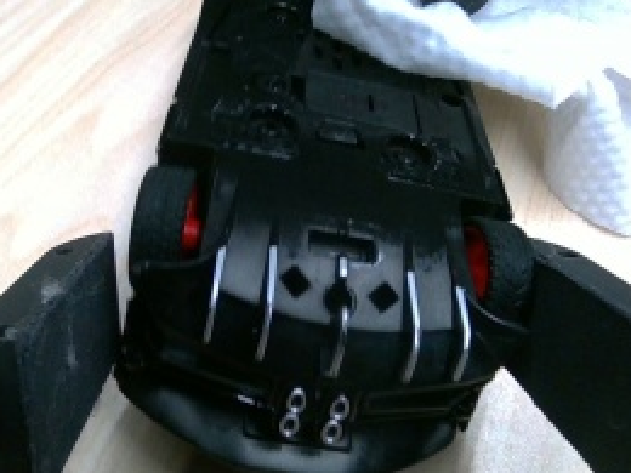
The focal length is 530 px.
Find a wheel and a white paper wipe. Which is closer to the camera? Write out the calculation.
Wheel: at (501, 253), depth ≈ 8.0 cm
White paper wipe: at (561, 44), depth ≈ 11.9 cm
Depths: 8.0 < 11.9
Closer to the camera: wheel
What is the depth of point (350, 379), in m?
0.072
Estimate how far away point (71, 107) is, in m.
0.154
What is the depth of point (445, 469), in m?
0.107
